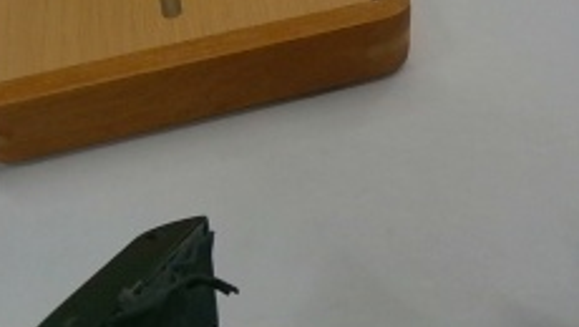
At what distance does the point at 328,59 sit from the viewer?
0.152m

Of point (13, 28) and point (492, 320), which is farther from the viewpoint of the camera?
point (13, 28)

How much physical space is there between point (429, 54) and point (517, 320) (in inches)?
3.41

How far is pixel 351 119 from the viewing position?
155 millimetres

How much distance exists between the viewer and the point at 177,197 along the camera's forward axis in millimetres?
148

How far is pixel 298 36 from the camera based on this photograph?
14.5 cm

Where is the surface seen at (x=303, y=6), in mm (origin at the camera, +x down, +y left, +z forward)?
(-42, -4, 153)

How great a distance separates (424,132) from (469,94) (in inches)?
0.77

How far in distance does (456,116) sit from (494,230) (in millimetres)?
37

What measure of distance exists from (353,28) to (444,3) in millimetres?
50

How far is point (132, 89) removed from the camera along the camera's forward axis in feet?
0.487

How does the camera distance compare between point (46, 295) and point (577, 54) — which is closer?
point (46, 295)

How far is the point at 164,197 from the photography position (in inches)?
5.87

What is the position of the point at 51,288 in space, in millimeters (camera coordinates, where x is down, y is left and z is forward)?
(30, 56, 138)

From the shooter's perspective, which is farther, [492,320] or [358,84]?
[358,84]

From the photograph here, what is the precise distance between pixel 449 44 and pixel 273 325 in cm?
10.1

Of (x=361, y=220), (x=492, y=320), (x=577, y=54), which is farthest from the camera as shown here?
(x=577, y=54)

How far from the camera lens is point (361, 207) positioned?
138mm

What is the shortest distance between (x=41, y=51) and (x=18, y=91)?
0.52 inches

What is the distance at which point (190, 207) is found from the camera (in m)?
0.146

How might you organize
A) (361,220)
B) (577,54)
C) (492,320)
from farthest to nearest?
(577,54), (361,220), (492,320)

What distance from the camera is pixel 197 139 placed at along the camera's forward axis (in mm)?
158

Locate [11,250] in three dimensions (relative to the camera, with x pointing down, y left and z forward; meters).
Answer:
(0.022, 0.068, 0.146)
